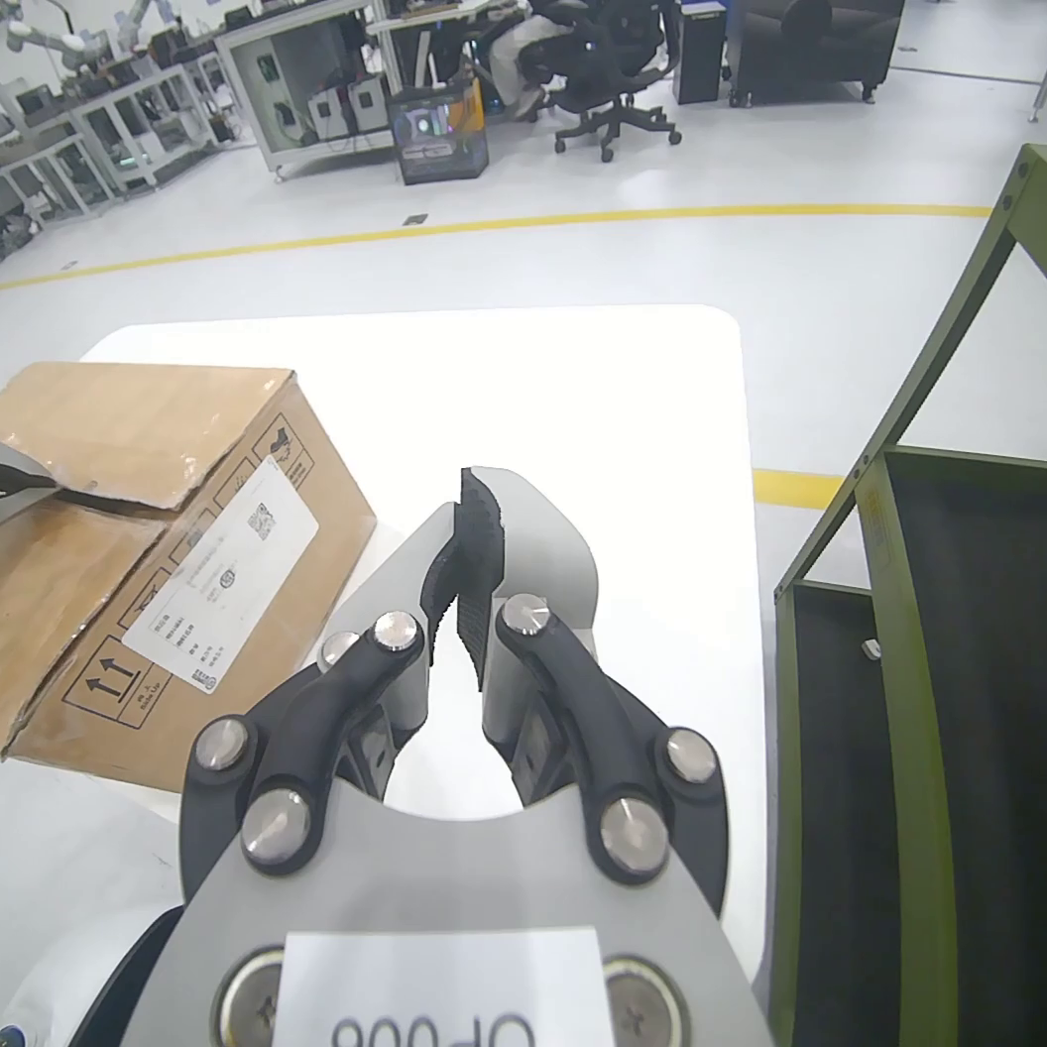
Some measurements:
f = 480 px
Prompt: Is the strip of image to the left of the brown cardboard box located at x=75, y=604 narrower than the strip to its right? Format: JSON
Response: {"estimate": "yes"}

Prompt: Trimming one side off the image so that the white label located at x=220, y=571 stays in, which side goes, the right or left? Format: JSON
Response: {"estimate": "right"}

